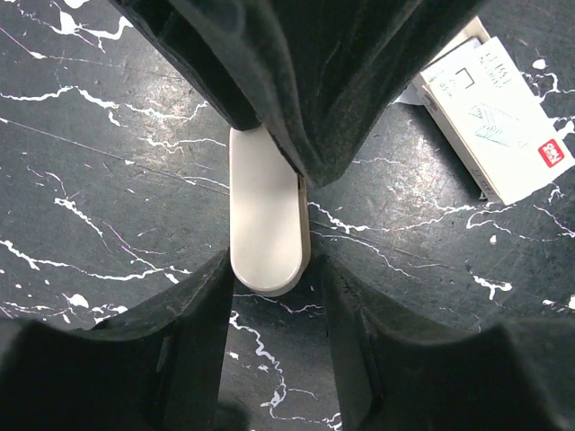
Is it more than 20 centimetres from the camera to the spot at (532, 26)? (Y/N)
Answer:
N
How far does the spot at (562, 197) lie from the point of view of this shot?
Answer:
Around 14.2 centimetres
is the spot at (159, 169) further away than 10 centimetres from cam
(Y/N)
Answer:
Y
How far is the spot at (100, 15) from me, looking through this camera?
Answer:
Around 15.2 centimetres
